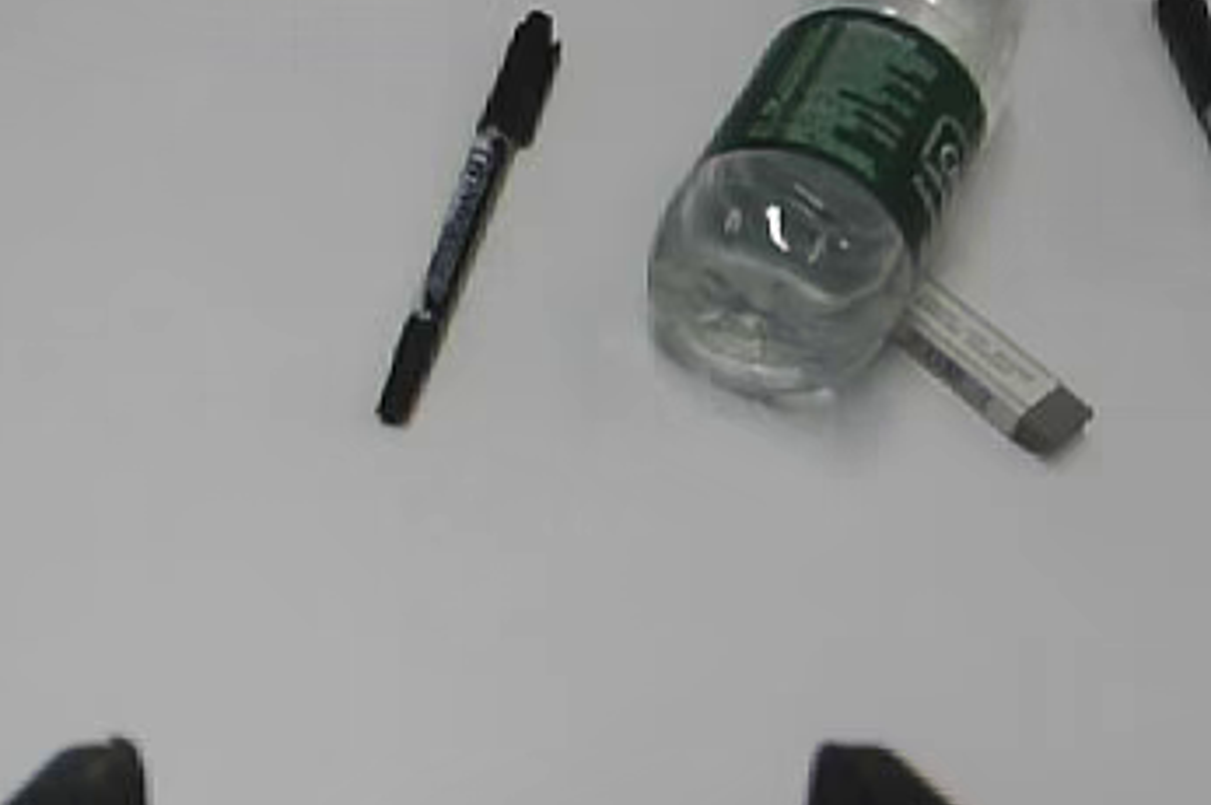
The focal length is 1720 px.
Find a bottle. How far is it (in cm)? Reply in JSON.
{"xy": [785, 267], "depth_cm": 39.1}
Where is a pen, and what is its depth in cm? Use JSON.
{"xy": [1188, 29], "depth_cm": 48.8}
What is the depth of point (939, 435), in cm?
41.9
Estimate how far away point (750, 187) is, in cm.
39.5
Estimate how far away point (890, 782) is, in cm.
11.0
